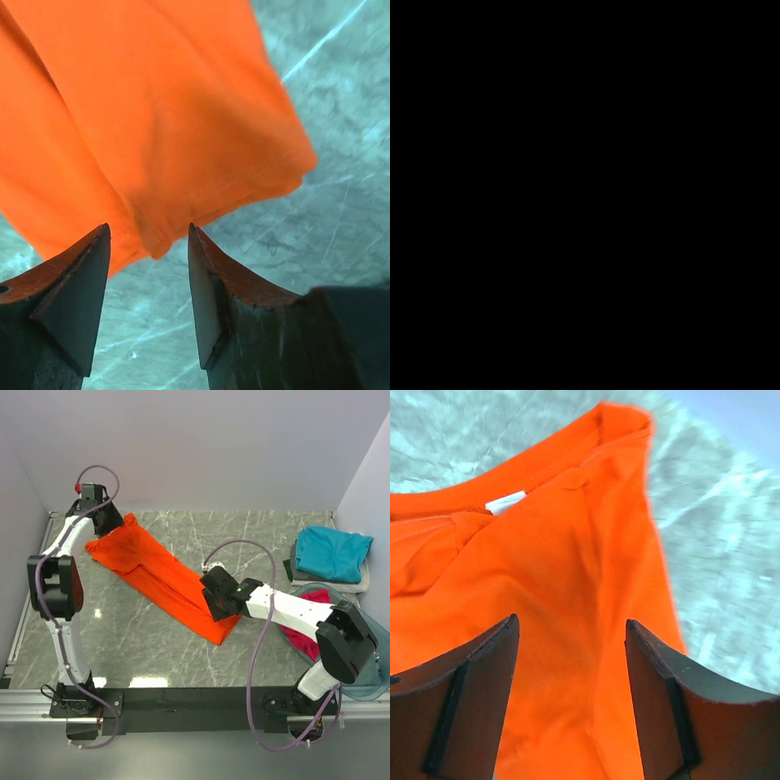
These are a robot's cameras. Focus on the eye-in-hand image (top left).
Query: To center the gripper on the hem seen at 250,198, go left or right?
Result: right
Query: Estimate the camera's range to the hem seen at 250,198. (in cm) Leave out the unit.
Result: 20.7
